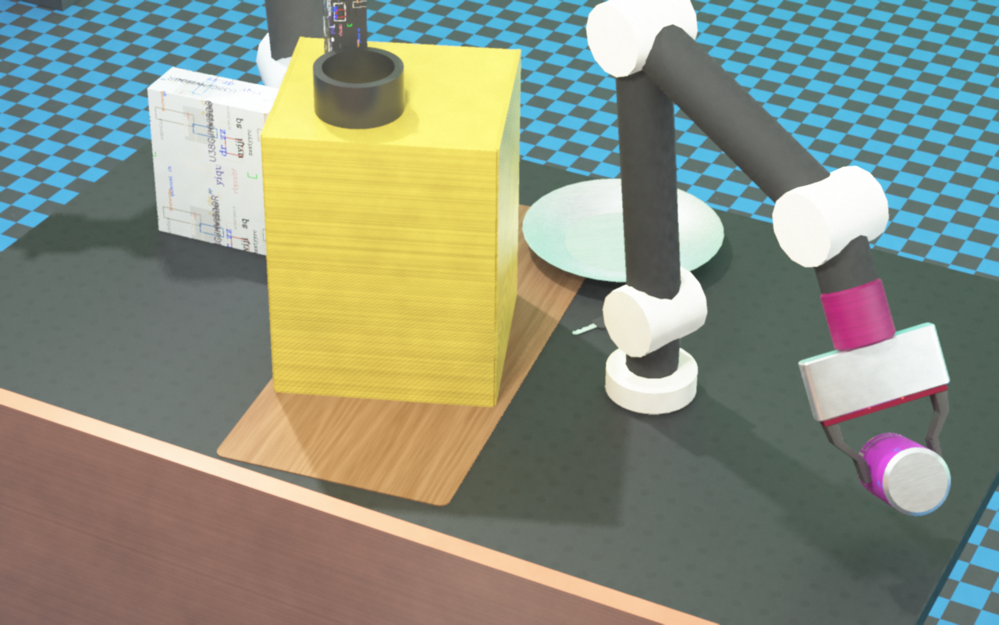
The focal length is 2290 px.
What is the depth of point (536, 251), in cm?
273.4
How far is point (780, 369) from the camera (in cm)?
257.3
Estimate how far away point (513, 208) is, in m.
2.561
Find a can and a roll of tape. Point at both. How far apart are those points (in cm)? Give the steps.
Can: pixel (905, 474), depth ≈ 219.7 cm
Roll of tape: pixel (358, 87), depth ≈ 234.1 cm
Difference in the image plane ≈ 65.7 cm
Depth difference = 234.1 - 219.7 = 14.4 cm
Straight-line distance = sqrt(difference in the image plane^2 + depth difference^2) = sqrt(65.7^2 + 14.4^2) = 67.3 cm
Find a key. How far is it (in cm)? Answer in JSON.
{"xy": [593, 326], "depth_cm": 264.0}
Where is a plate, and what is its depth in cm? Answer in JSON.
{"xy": [595, 230], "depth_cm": 281.5}
